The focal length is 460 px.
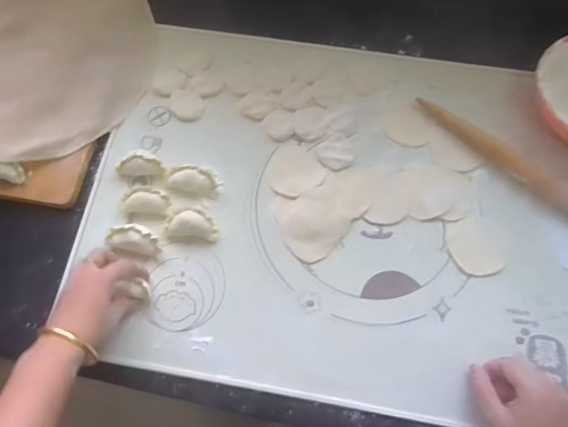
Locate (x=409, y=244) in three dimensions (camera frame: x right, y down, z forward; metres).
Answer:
(0.141, 0.034, 0.538)

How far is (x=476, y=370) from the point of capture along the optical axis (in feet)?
1.58

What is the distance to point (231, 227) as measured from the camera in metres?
0.53

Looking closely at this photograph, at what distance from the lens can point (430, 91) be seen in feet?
2.00

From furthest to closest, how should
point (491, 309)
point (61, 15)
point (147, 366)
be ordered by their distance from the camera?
point (61, 15) → point (491, 309) → point (147, 366)

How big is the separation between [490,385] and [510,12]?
54.9 centimetres

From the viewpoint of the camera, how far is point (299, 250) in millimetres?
525

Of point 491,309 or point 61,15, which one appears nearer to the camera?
point 491,309

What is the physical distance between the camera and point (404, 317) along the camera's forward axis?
1.686 feet

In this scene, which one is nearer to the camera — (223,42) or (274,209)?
(274,209)

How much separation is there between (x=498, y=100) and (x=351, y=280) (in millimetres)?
293

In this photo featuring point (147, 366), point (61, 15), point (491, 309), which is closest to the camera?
point (147, 366)

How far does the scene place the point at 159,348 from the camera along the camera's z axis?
0.48 m

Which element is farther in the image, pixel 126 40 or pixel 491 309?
pixel 126 40

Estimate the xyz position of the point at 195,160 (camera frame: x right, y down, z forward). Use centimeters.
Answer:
(-11.0, -6.6, 55.7)

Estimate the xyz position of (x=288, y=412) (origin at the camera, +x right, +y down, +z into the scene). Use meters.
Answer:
(0.003, 0.199, 0.479)

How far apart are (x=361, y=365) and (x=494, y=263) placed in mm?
187

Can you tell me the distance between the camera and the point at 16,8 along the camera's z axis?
56.7 centimetres

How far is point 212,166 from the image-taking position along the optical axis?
1.824 feet

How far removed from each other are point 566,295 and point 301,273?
284 millimetres

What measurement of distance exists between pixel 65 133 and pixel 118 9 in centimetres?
20.4

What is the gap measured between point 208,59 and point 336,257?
0.31 metres

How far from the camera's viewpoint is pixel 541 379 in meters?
0.45
